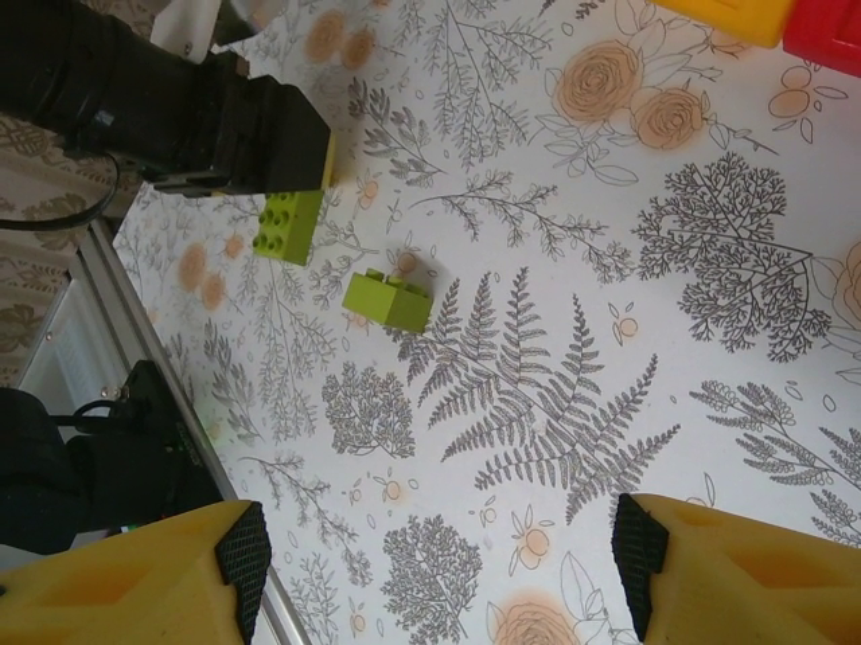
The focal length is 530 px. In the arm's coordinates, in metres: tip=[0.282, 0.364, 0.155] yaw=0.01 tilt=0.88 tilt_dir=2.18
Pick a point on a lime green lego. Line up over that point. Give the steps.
Lime green lego: pixel (390, 301)
Going straight down, the gripper lands at: (640, 480)
Error right in the picture ≈ -0.098 m
Error up in the picture ≈ 0.084 m
Picture right, in the arm's axes = (cos(yaw), sin(yaw)) = (cos(0.01), sin(0.01)) = (1.000, 0.010)
Picture up, in the arm's axes = (-sin(yaw), cos(yaw)) = (-0.010, 1.000)
Move = error right · picture right + error up · picture up = -0.098 · (1.000, 0.010) + 0.084 · (-0.010, 1.000) = (-0.099, 0.083) m
Target = tip + move = (0.282, 0.364) + (-0.099, 0.083) = (0.183, 0.447) m
Distance to move = √((-0.099)² + 0.083²) = 0.129 m
Lined up before moving (within 0.02 m)? 0.129 ≥ 0.02, so no
